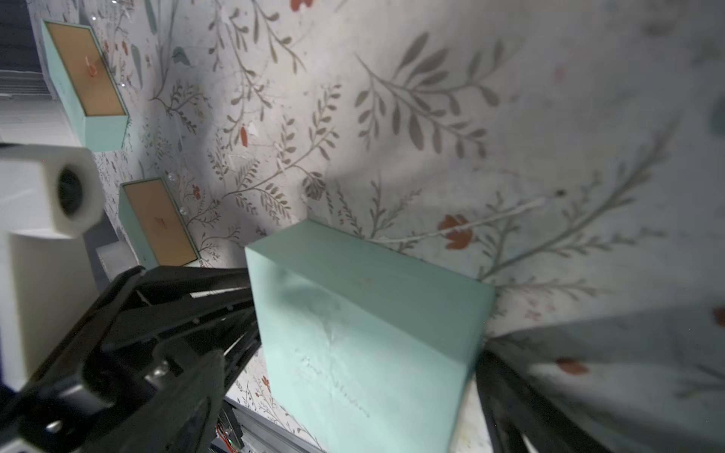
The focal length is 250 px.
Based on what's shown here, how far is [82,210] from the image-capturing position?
103 mm

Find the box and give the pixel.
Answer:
(373, 333)

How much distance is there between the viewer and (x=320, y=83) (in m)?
0.109

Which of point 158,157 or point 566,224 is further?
point 158,157

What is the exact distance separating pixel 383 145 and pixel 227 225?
16.2 centimetres

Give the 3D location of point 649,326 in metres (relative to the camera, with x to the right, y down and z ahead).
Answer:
(0.078, 0.026, 0.066)

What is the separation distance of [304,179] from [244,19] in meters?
0.078

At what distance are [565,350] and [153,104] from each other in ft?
1.055

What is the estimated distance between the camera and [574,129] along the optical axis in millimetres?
64

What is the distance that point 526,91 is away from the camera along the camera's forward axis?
6.7cm

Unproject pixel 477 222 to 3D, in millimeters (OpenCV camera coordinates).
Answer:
(43, 0, 86)

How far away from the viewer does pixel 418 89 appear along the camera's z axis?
0.277 ft

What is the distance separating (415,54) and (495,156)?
1.56 inches

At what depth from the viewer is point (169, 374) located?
110 mm

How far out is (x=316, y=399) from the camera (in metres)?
0.107

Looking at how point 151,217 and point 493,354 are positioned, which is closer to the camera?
point 493,354

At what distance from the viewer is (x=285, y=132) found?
0.132 m

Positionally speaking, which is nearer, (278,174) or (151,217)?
(278,174)
